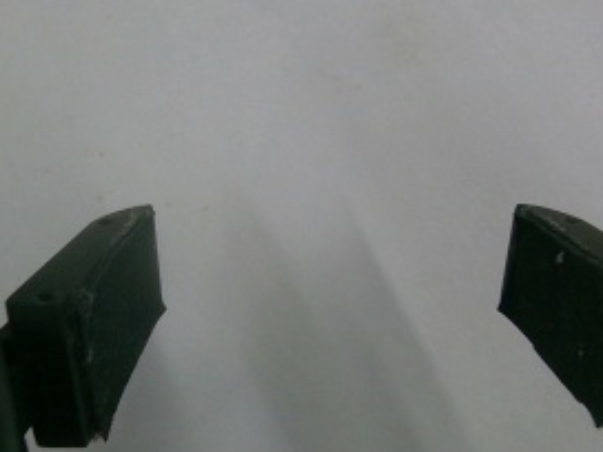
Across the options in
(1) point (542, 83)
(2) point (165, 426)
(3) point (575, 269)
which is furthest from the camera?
(1) point (542, 83)

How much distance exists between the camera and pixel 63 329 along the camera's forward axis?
0.063m

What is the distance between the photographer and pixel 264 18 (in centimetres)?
16.0

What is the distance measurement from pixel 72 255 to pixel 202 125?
0.080 m

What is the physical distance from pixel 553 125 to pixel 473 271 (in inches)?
2.49

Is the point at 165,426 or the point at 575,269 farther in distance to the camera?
the point at 165,426

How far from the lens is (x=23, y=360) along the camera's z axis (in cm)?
6.5

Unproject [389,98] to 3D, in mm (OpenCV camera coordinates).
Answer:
(29, -42, 158)

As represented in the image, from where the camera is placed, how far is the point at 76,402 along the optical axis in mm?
67

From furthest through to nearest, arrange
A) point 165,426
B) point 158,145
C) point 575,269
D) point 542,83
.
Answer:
point 542,83, point 158,145, point 165,426, point 575,269

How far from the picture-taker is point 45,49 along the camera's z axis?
0.146 meters

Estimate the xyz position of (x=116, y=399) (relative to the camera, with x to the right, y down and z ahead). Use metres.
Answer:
(-0.030, 0.028, 0.078)

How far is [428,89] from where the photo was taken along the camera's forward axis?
0.161 metres

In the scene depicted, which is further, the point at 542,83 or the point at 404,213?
the point at 542,83

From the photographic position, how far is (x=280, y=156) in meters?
0.147

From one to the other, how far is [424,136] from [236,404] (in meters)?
0.099

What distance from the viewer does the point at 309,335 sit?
0.133m

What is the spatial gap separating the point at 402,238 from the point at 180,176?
0.068m

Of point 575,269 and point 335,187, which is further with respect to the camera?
point 335,187

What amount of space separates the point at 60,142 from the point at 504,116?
141 mm

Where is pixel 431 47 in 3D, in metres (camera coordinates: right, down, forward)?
(0.045, -0.062, 0.166)

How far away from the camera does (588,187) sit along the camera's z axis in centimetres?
16.0

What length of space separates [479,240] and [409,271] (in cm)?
2.6
